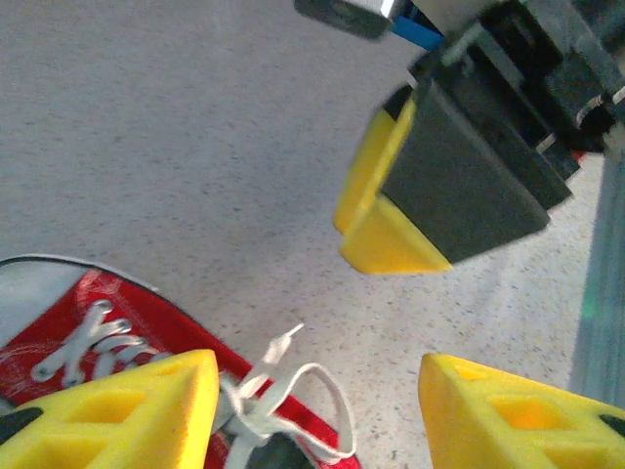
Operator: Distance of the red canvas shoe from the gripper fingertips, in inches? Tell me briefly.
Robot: The red canvas shoe is 6 inches away.
